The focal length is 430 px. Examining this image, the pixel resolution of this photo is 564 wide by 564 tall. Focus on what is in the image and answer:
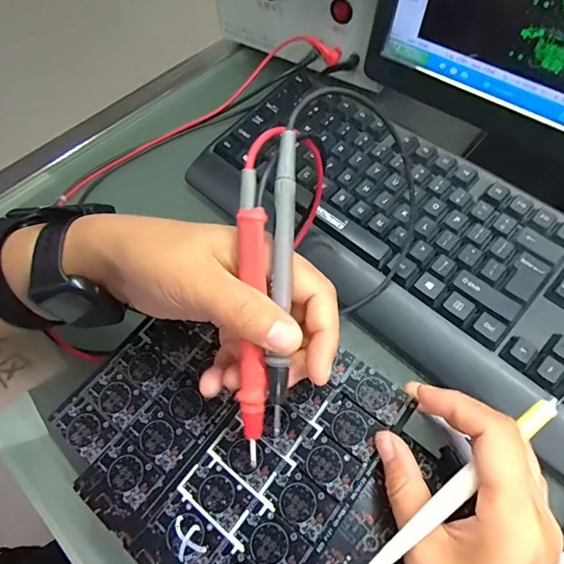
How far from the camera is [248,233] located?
7.90 inches

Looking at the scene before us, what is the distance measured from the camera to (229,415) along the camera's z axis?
24.9 cm

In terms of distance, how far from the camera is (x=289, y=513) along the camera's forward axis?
0.742ft

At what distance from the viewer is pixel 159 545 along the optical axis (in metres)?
0.22

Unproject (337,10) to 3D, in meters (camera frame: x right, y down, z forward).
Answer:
(0.050, -0.248, 0.390)

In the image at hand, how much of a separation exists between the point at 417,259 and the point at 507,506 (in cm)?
17.7

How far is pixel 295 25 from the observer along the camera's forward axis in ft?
1.40

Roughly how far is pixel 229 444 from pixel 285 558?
2.49 inches

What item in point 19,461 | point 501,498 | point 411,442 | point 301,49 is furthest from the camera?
point 301,49

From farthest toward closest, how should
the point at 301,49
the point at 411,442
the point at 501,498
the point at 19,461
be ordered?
the point at 301,49 → the point at 19,461 → the point at 411,442 → the point at 501,498

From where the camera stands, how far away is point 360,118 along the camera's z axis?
37.6cm

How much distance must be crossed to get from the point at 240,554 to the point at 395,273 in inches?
7.94

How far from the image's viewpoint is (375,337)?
320 millimetres

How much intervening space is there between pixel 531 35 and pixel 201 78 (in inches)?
12.68

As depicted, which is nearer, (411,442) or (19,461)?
(411,442)

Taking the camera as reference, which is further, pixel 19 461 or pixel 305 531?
pixel 19 461

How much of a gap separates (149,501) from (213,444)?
0.04m

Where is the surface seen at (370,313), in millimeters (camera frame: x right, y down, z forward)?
(67, 24, 322)

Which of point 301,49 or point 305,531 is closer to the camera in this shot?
point 305,531

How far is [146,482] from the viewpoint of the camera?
0.23 m

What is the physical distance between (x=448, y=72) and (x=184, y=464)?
1.111ft

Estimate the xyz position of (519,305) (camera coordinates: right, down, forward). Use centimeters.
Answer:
(16.3, 1.6, 29.4)

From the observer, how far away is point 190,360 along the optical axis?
0.27 metres
